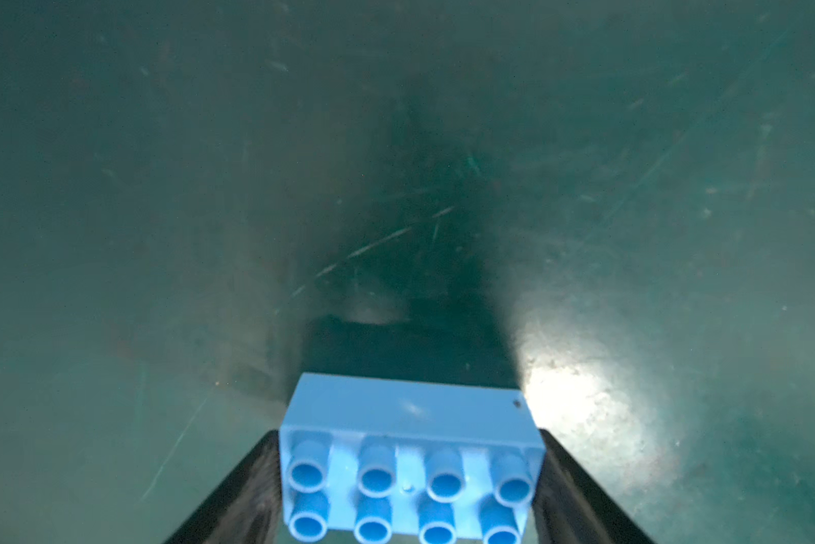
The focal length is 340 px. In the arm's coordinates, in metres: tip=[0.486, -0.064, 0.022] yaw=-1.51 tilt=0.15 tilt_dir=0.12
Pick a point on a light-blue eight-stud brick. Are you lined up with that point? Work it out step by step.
Light-blue eight-stud brick: pixel (409, 473)
Where the gripper would land: (407, 458)
Error right in the image ≈ 0.001 m
Error up in the image ≈ 0.010 m, after correcting for the viewing angle (in raw pixels, the point is below the landing spot)
Image right, in the arm's axes = (cos(yaw), sin(yaw)) = (cos(-1.51), sin(-1.51)) = (0.061, -0.998)
Image up, in the arm's axes = (-sin(yaw), cos(yaw)) = (0.998, 0.061)
Move = error right · image right + error up · image up = 0.001 · (0.061, -0.998) + 0.010 · (0.998, 0.061) = (0.010, 0.000) m
Goal = tip + move = (0.486, -0.064) + (0.010, 0.000) = (0.496, -0.064) m
Length of the move = √(0.010² + 0.000²) = 0.010 m
Lined up (within 0.02 m)? 0.010 < 0.02, so yes
